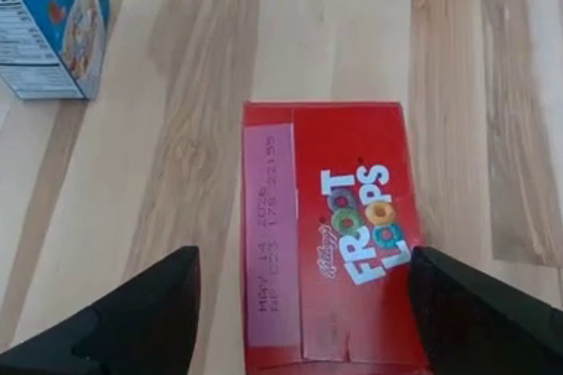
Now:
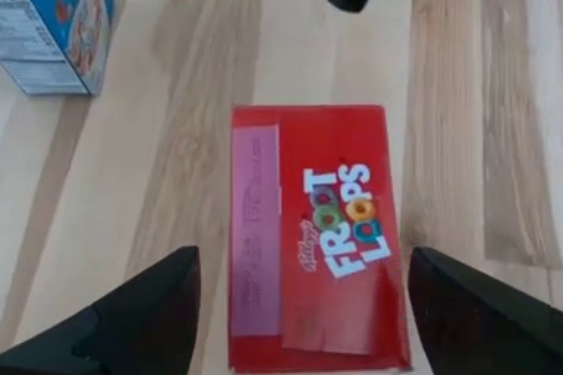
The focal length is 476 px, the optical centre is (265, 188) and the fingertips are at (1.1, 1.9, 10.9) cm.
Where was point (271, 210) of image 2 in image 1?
[288, 213]
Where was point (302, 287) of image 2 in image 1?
[322, 295]
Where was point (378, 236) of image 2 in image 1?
[399, 241]
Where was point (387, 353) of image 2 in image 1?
[412, 362]
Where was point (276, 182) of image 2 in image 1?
[292, 183]
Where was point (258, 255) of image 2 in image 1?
[275, 260]
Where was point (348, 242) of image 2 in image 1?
[367, 247]
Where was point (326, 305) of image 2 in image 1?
[347, 314]
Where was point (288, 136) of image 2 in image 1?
[303, 136]
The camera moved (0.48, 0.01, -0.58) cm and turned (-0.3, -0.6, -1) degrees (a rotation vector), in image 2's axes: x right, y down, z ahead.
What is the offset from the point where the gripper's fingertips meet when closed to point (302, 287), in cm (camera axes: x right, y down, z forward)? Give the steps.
In image 1: (322, 295)
Lens distortion: small
With the camera's turn undone = (322, 295) rotated by (0.3, 0.6, 1) degrees = (325, 294)
Parallax in x = 325 − 302 = 23 px
Pixels from centre = 325 − 265 = 60 px
Depth = (focal length × move right − pixels from centre × move ahead) / parallax = (476 × 0.48 − 60 × (-0.58)) / 23 = (228.48 − (-34.8)) / 23 = 263.28 / 23 = 11.4 cm
Right of the camera = (x − centre x) × depth / focal length = (302 − 265) × 11.4 / 476 = 0.9 cm
Down from the camera = (y − centre y) × depth / focal length = (287 − 188) × 11.4 / 476 = 2.4 cm
Offset = (right, down, depth) − fingertips = (0.9, 2.4, 11.4) − (1.1, 1.9, 10.9) = (-0.2, 0.5, 0.5) cm
Between the fingers? yes
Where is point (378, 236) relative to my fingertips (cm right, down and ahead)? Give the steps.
In image 1: (399, 241)
Lens distortion: small
With the camera's turn undone = (399, 241) rotated by (0.3, 0.6, 1) degrees = (403, 241)
Parallax in x = 403 − 378 = 25 px
Pixels from centre = 403 − 265 = 138 px
Depth = (focal length × move right − pixels from centre × move ahead) / parallax = (476 × 0.48 − 138 × (-0.58)) / 25 = (228.48 − (-80.04)) / 25 = 308.52 / 25 = 12.3 cm
Right of the camera = (x − centre x) × depth / focal length = (378 − 265) × 12.3 / 476 = 2.9 cm
Down from the camera = (y − centre y) × depth / focal length = (236 − 188) × 12.3 / 476 = 1.2 cm
Offset = (right, down, depth) − fingertips = (2.9, 1.2, 12.3) − (1.1, 1.9, 10.9) = (1.8, -0.7, 1.4) cm
Between the fingers? no
